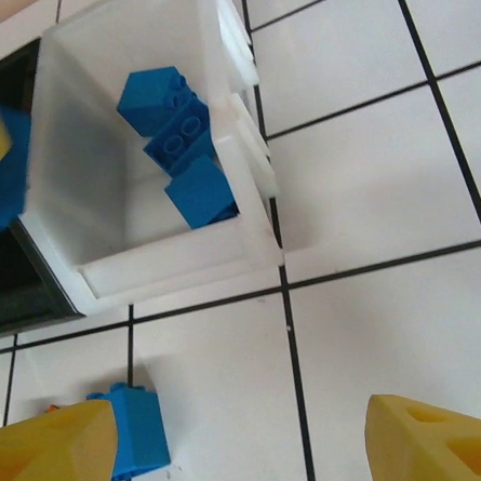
**If the image is read out row by row starting from the top, is the blue lego at pixel (x=154, y=94) reached after the blue brick at pixel (x=201, y=195)?**
No.

**Does a band rising from the image's bottom edge touch the blue brick at pixel (x=201, y=195) before it touches the blue lego at pixel (x=154, y=94)?**
Yes.

